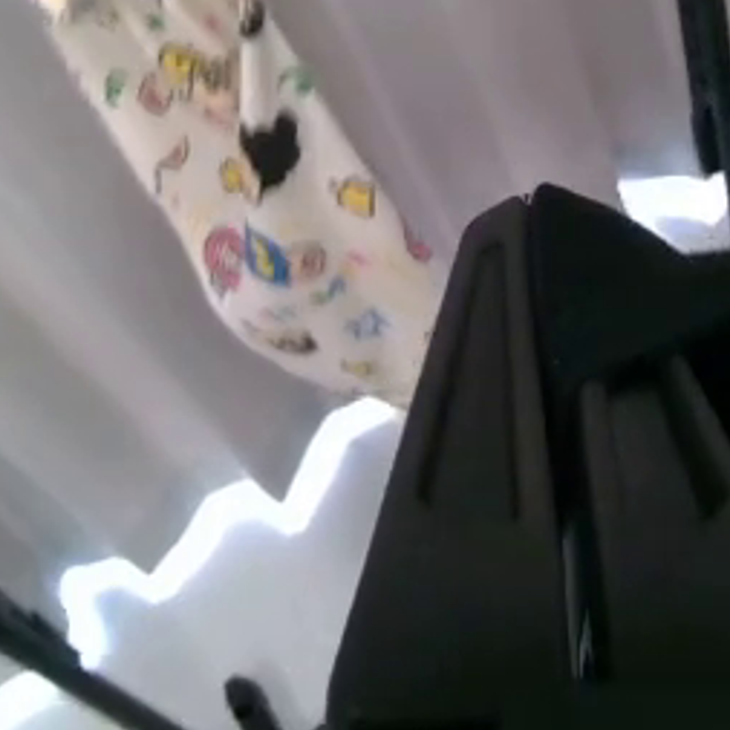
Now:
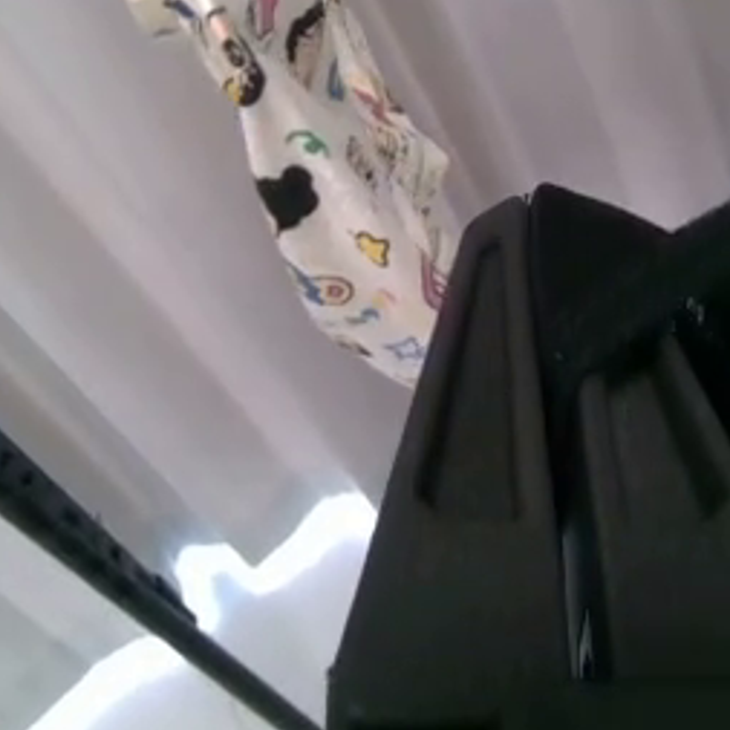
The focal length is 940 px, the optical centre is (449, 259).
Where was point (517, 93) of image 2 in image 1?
[402, 85]
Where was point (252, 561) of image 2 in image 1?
[147, 567]
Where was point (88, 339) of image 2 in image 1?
out of view
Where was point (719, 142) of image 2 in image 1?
[602, 130]
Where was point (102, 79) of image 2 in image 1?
out of view
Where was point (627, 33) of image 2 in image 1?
[510, 23]
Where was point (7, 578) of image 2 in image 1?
out of view
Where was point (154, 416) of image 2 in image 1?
[31, 431]
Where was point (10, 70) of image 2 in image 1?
out of view
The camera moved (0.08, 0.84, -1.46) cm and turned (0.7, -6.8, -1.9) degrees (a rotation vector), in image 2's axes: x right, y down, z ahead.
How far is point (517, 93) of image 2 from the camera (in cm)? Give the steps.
In image 1: (402, 85)
Lens distortion: small
Corrected for the turn = (402, 85) rotated by (-0.7, 6.8, 1.9) degrees = (519, 97)
Shift in y = 97 - 93 = 4 px, too small to triangulate
Estimated depth ≈ 127.7 cm
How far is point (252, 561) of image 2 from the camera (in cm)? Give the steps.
In image 1: (147, 567)
Lens distortion: small
Corrected for the turn = (147, 567) rotated by (-0.7, 6.8, 1.9) degrees = (255, 562)
Shift in x = 255 - 252 = 3 px, too small to triangulate
Estimated depth ≈ 129.5 cm
